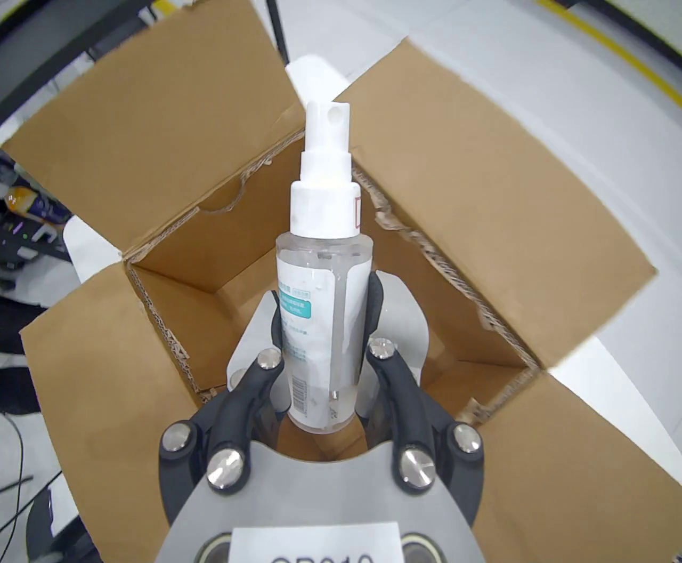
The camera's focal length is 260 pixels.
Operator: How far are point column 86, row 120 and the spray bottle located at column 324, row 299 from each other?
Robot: They're about 0.246 m apart.
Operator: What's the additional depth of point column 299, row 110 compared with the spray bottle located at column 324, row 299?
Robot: Point column 299, row 110 is 0.151 m farther back.
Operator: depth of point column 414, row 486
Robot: It's roughly 0.055 m from the lens.
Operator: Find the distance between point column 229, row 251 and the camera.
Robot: About 0.338 m from the camera.
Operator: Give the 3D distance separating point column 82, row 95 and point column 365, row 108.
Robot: About 0.234 m apart.
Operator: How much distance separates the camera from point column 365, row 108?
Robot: I'd estimate 0.247 m.
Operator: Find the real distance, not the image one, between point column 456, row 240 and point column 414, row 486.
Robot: Best guess: 0.199 m.
